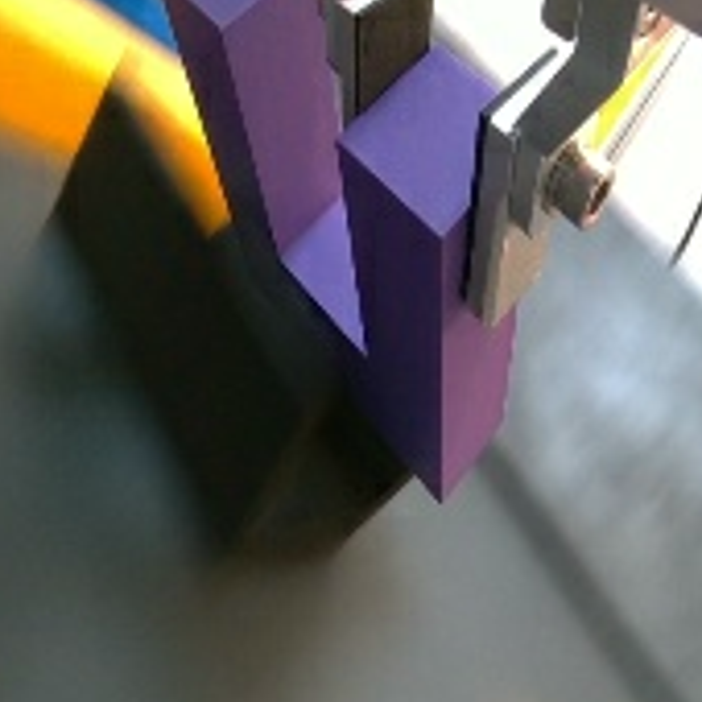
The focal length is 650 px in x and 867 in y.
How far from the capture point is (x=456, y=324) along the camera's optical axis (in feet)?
0.45

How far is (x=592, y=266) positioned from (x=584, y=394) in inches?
3.23

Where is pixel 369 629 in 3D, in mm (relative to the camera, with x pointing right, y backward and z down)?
(6, -198, 64)

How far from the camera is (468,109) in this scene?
13.1cm

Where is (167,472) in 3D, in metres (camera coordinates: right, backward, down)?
(-0.051, -0.183, 0.025)

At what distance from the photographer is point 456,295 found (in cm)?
13.2

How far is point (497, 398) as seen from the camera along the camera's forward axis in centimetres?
17.9

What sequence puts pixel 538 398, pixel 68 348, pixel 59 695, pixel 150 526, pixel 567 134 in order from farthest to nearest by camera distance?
pixel 538 398
pixel 68 348
pixel 150 526
pixel 59 695
pixel 567 134

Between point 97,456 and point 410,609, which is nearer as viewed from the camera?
point 97,456

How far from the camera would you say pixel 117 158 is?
0.21 meters

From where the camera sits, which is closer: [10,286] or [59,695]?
[59,695]

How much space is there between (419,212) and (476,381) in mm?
53

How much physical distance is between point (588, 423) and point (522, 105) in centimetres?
30.5

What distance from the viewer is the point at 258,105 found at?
0.552ft

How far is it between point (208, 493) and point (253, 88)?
0.08 m

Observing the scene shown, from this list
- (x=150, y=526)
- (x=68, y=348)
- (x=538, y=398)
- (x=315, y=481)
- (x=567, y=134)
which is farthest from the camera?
(x=538, y=398)

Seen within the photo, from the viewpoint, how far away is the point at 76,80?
24.9 centimetres

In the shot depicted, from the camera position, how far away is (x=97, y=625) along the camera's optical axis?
0.14 metres

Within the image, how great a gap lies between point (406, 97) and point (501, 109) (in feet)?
0.10

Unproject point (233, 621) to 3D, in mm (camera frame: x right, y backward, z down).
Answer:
(-29, -163, 51)

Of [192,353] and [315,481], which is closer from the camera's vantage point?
[192,353]

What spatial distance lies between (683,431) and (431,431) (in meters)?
0.28

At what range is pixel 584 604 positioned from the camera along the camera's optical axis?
1.082ft
